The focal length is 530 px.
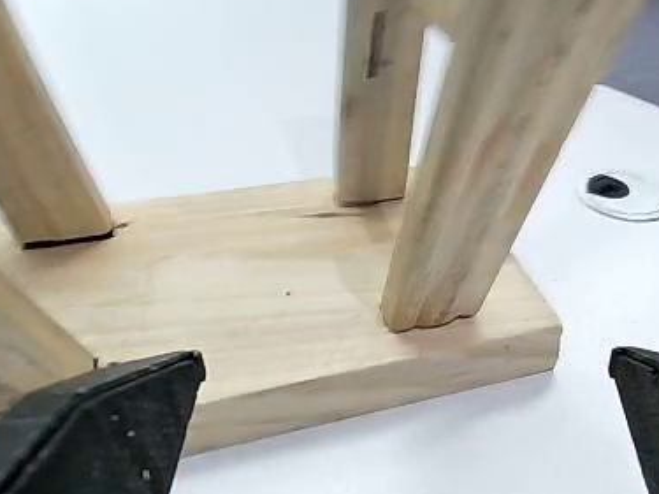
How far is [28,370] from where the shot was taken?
6.50 inches

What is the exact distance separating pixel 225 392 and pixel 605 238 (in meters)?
0.216

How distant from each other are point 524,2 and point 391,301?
10.1cm

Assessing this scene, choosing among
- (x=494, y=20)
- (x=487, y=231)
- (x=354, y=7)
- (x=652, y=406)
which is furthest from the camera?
(x=354, y=7)

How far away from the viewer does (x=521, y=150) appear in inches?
5.86

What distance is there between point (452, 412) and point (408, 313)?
0.144 feet

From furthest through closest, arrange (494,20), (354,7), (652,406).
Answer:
1. (354,7)
2. (494,20)
3. (652,406)

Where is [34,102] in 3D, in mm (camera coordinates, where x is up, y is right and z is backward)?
(51, -108, -225)

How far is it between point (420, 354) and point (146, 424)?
117 mm

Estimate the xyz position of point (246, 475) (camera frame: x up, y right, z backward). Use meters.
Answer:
(-0.079, -0.029, -0.180)

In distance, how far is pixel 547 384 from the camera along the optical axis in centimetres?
20.0

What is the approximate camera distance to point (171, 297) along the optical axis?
0.220 meters

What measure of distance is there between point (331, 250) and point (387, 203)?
1.84 inches

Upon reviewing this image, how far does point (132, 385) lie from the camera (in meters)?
0.079

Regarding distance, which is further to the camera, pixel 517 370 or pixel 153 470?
pixel 517 370

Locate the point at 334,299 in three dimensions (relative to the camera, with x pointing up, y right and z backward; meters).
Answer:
(-0.021, 0.002, -0.211)

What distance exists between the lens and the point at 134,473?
0.253ft

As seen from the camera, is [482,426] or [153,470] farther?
[482,426]

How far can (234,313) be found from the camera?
20.9cm

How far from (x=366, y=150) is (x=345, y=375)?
0.112 m

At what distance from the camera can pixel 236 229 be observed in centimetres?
25.7

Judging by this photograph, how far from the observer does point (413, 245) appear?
0.168m

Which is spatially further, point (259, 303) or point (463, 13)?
point (259, 303)
